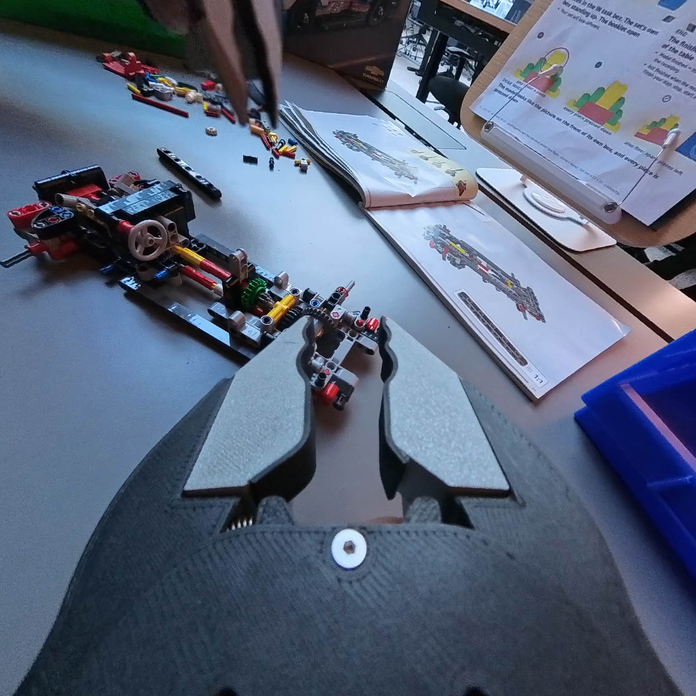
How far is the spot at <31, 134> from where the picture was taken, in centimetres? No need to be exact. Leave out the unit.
26

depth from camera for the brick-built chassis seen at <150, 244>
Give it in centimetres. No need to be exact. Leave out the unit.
17

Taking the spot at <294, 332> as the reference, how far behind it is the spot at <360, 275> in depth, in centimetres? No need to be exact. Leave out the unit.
15

